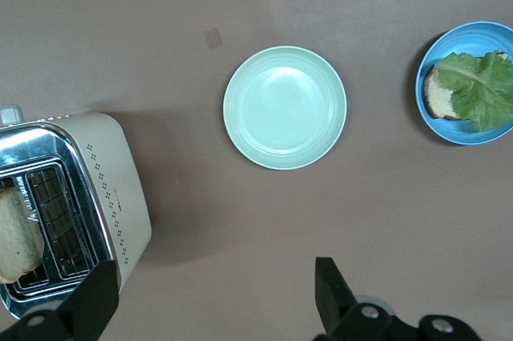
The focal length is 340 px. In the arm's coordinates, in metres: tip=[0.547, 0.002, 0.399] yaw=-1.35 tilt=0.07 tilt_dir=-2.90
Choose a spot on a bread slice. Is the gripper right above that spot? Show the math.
Bread slice: pixel (4, 241)
Going straight down, the gripper lands at: (233, 140)
Error right in the picture ≈ -0.257 m
Error up in the picture ≈ -0.083 m
Picture right, in the arm's axes = (cos(yaw), sin(yaw)) = (cos(-1.35), sin(-1.35)) = (0.219, -0.976)
Picture up, in the arm's axes = (-sin(yaw), cos(yaw)) = (0.976, 0.219)
Move = error right × picture right + error up × picture up = -0.257 × (0.219, -0.976) + (-0.083) × (0.976, 0.219) = (-0.137, 0.233) m
New position = tip + move = (0.547, 0.002) + (-0.137, 0.233) = (0.410, 0.235) m
Length of the move = √((-0.137)² + 0.233²) = 0.270 m
Lined up (within 0.02 m)? 0.270 ≥ 0.02, so no
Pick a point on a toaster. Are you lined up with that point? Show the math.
Toaster: pixel (69, 164)
Going straight down, the gripper lands at: (233, 140)
Error right in the picture ≈ -0.187 m
Error up in the picture ≈ 0.001 m
Picture right, in the arm's axes = (cos(yaw), sin(yaw)) = (cos(-1.35), sin(-1.35)) = (0.219, -0.976)
Picture up, in the arm's axes = (-sin(yaw), cos(yaw)) = (0.976, 0.219)
Move = error right × picture right + error up × picture up = -0.187 × (0.219, -0.976) + 0.001 × (0.976, 0.219) = (-0.040, 0.183) m
New position = tip + move = (0.547, 0.002) + (-0.040, 0.183) = (0.507, 0.185) m
Length of the move = √((-0.040)² + 0.183²) = 0.187 m
Lined up (within 0.02 m)? 0.187 ≥ 0.02, so no
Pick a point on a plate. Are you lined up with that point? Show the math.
Plate: pixel (285, 96)
Going straight down, the gripper lands at: (233, 140)
Error right in the picture ≈ 0.087 m
Error up in the picture ≈ 0.068 m
Picture right, in the arm's axes = (cos(yaw), sin(yaw)) = (cos(-1.35), sin(-1.35)) = (0.219, -0.976)
Picture up, in the arm's axes = (-sin(yaw), cos(yaw)) = (0.976, 0.219)
Move = error right × picture right + error up × picture up = 0.087 × (0.219, -0.976) + 0.068 × (0.976, 0.219) = (0.085, -0.070) m
New position = tip + move = (0.547, 0.002) + (0.085, -0.070) = (0.632, -0.068) m
Length of the move = √(0.085² + (-0.070)²) = 0.110 m
Lined up (within 0.02 m)? 0.110 ≥ 0.02, so no
